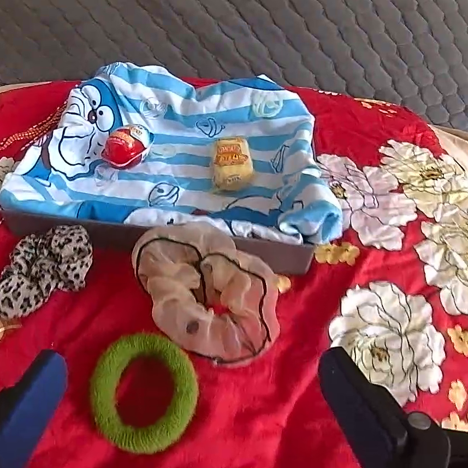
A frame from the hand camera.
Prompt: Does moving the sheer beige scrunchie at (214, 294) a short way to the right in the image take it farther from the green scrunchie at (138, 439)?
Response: yes

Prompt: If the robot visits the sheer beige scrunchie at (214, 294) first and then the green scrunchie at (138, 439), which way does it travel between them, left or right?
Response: left

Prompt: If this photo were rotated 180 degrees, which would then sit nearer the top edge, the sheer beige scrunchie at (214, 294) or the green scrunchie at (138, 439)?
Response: the green scrunchie

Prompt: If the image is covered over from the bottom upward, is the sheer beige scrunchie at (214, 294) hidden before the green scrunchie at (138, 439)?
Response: no

